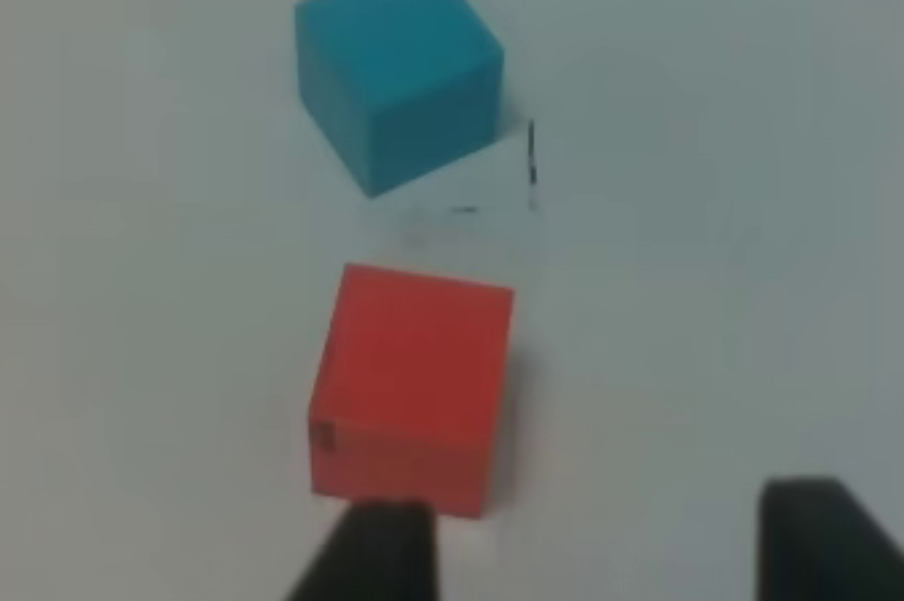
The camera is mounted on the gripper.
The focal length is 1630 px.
Q: Is the cyan-blue cube at pixel (401, 65) positioned less than 40 cm from the arm's fingertips?
A: Yes
Q: How much more forward travel do the fingers need to be level with the red cube at pixel (411, 366)?
A: 22.0 cm.
Q: Exercise: find the lateral displacement from the fingertips to the red cube at pixel (411, 366).
A: Close to 2.2 cm left.
